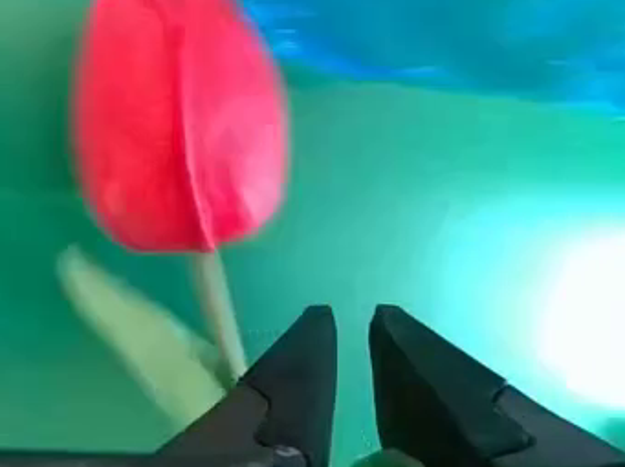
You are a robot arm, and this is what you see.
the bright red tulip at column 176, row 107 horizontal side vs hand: Left
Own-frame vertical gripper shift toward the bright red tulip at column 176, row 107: Up
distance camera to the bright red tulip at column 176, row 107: 9.1 centimetres
